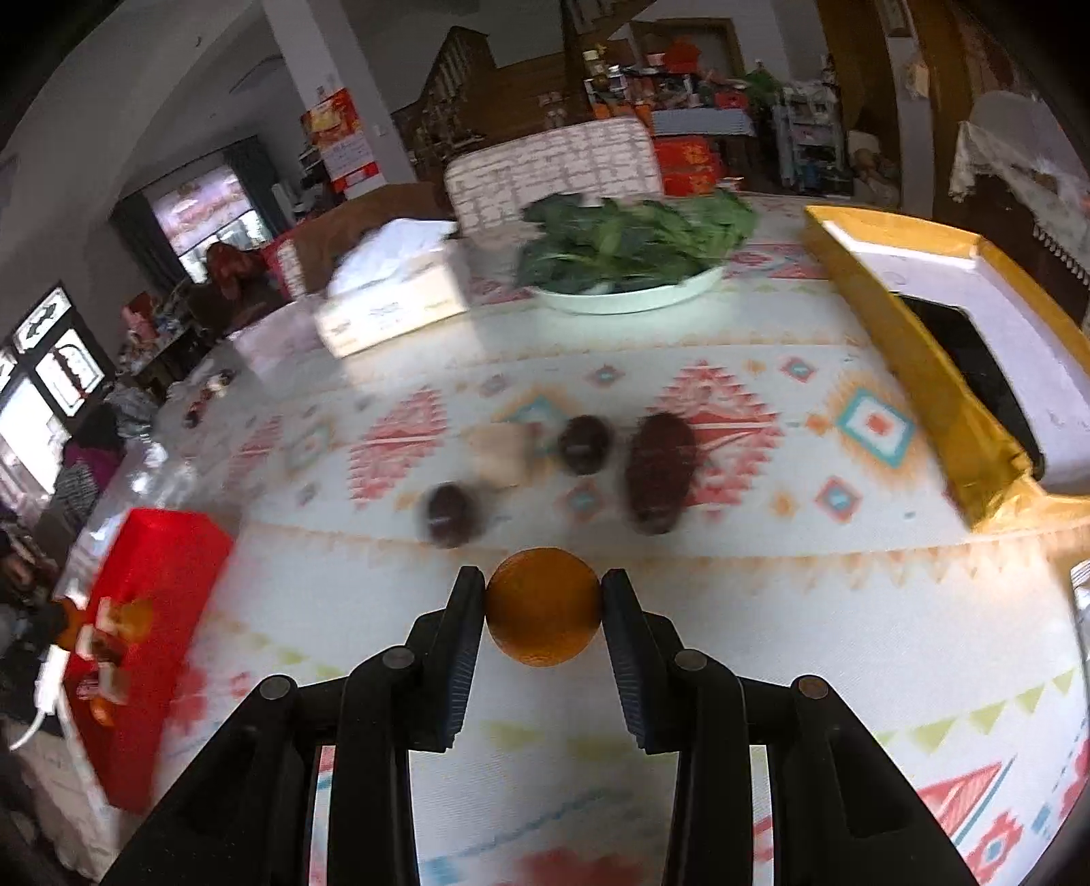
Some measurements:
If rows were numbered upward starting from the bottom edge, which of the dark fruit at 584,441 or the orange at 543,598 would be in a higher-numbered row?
the dark fruit
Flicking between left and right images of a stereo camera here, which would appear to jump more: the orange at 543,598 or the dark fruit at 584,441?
the orange
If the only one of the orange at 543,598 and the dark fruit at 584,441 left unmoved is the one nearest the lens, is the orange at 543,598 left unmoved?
yes
